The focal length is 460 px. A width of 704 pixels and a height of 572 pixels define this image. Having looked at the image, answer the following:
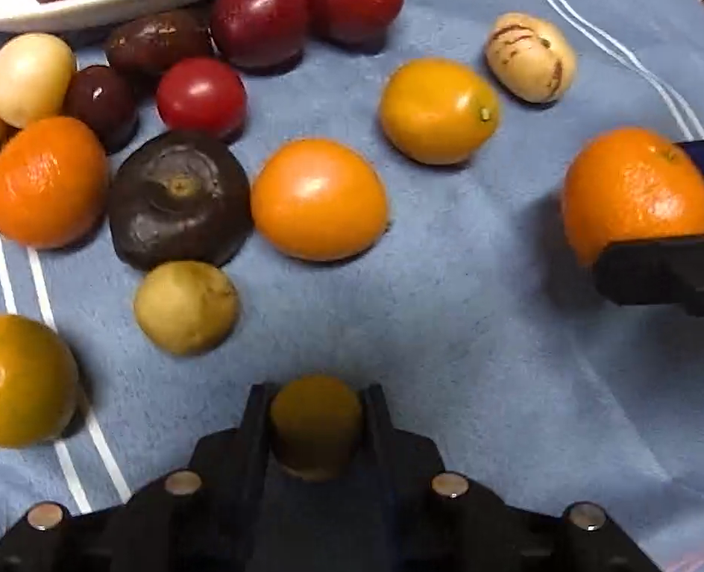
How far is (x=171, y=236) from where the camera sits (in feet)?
0.393

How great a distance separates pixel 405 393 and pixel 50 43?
169 mm

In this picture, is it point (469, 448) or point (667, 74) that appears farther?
point (667, 74)

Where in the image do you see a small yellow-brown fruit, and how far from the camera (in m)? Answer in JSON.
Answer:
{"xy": [316, 427], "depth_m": 0.106}

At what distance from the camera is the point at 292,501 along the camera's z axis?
0.114 metres

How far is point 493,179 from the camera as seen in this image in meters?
0.159

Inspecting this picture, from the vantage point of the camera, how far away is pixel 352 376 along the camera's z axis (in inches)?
5.11

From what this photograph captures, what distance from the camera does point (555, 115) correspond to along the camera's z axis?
176mm

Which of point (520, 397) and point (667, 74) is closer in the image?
point (520, 397)

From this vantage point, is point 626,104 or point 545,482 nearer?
point 545,482

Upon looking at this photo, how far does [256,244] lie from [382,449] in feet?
0.252

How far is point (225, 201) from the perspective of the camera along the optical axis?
0.126 metres

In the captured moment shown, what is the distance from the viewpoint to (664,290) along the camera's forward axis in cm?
9.2

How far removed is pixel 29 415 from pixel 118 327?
4.2cm

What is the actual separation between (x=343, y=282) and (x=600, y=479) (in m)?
0.107

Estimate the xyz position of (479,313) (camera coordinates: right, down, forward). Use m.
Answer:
(0.040, 0.009, 0.140)

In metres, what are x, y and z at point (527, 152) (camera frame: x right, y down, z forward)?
(0.070, -0.052, 0.166)

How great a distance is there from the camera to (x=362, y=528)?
0.113 m
